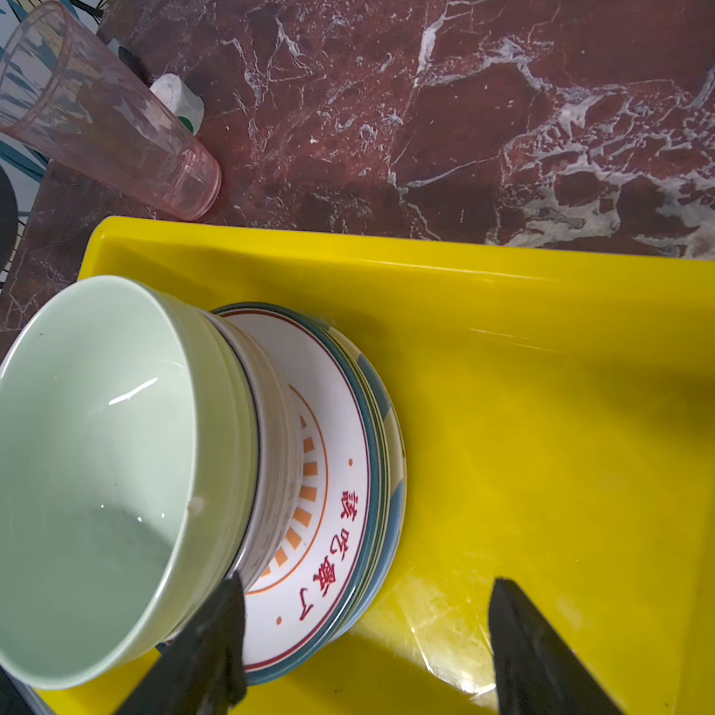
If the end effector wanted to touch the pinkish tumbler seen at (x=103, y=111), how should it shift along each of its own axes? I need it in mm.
Left by 165 mm, then up by 96 mm, then forward by 256 mm.
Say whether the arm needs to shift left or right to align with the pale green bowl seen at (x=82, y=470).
Left.
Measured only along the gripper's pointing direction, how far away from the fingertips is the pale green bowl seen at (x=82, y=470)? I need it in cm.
Around 11.9 cm.
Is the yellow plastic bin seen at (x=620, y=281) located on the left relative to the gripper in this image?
No.
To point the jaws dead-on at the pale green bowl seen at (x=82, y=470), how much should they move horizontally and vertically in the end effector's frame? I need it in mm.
Left by 148 mm, then down by 68 mm.
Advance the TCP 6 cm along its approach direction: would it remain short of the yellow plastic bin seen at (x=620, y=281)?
Yes.
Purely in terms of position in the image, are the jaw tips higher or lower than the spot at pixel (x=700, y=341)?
Lower.
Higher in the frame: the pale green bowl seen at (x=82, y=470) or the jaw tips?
The pale green bowl seen at (x=82, y=470).
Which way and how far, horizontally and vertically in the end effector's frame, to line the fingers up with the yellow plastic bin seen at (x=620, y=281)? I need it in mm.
Right by 85 mm, then up by 46 mm.
